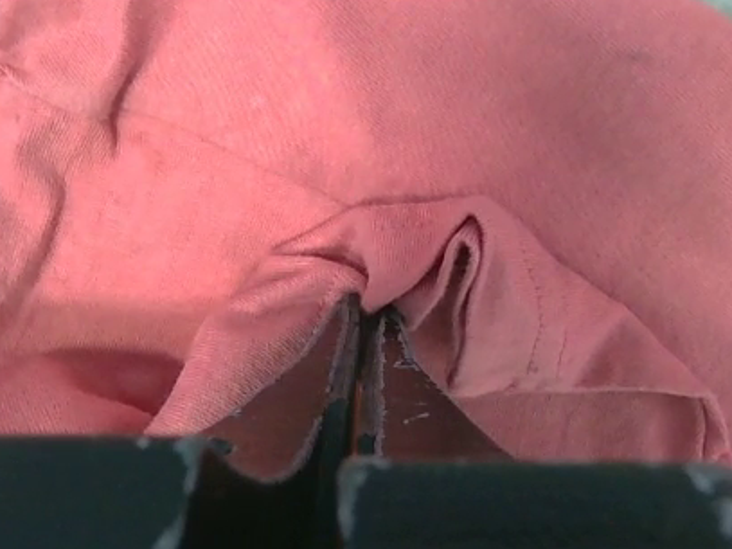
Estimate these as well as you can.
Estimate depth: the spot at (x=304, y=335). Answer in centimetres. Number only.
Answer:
15.2
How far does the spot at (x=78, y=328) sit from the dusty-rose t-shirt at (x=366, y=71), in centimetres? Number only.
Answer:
8.9
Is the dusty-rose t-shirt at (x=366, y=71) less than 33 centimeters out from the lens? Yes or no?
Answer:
Yes.
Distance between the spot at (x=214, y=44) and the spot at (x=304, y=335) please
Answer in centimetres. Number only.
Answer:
6.2
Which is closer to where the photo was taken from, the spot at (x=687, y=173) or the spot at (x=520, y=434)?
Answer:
spot at (x=687, y=173)
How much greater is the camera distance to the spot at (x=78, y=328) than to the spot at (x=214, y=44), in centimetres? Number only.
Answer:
2.7
